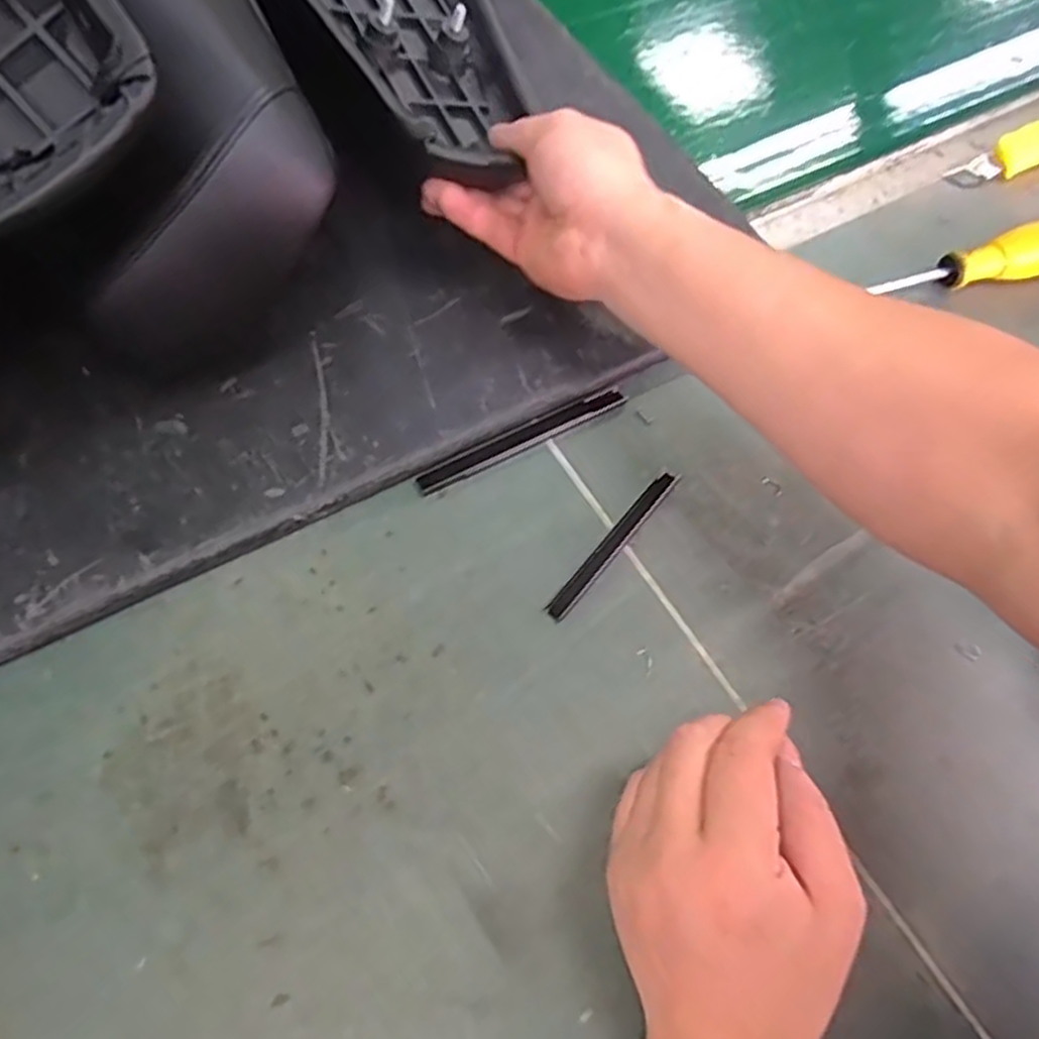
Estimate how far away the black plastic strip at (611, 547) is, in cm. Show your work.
Endpoints: (671, 474), (550, 617)
True size: about 10.3 cm
Size in the image = sqrt((671 - 550)^2 + (617 - 474)^2) = 187 px
Focal length: about 790 px
Depth = focal length * true size / size in the image = 790 * 10.3 / 187 = 43.5 cm
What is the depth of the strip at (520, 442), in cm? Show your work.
Endpoints: (416, 487), (620, 392)
True size: about 13.2 cm
Size in the image = sqrt((620 - 416)^2 + (487 - 392)^2) = 225 px
Depth = focal length * true size / size in the image = 790 * 13.2 / 225 = 46.3 cm
